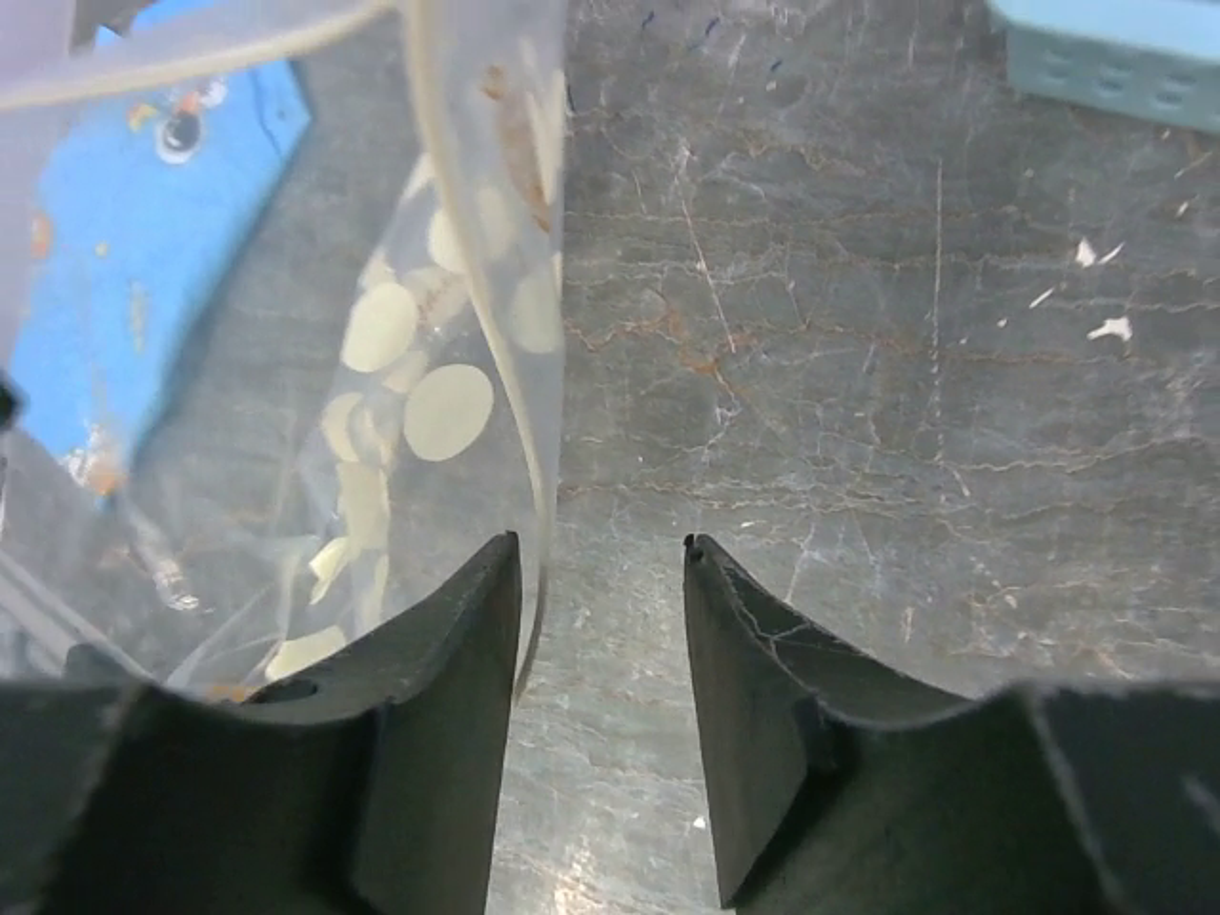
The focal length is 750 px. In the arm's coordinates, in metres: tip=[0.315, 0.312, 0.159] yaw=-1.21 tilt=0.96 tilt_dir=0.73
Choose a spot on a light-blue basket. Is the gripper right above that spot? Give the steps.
Light-blue basket: pixel (1125, 75)
Where the gripper would land: (779, 498)
Offset right in the picture: about 0.102 m
Offset up in the picture: about 0.117 m
Picture right, in the arm's axes = (cos(yaw), sin(yaw)) = (cos(-1.21), sin(-1.21)) = (0.353, -0.936)
Picture up, in the arm's axes = (-sin(yaw), cos(yaw)) = (0.936, 0.353)
Move = offset right * picture right + offset up * picture up = 0.102 * (0.353, -0.936) + 0.117 * (0.936, 0.353) = (0.146, -0.054) m
Target = tip + move = (0.315, 0.312) + (0.146, -0.054) = (0.461, 0.258) m
Distance to move = sqrt(0.146^2 + (-0.054)^2) = 0.156 m
Lined up (within 0.02 m)? 0.156 >= 0.02, so no
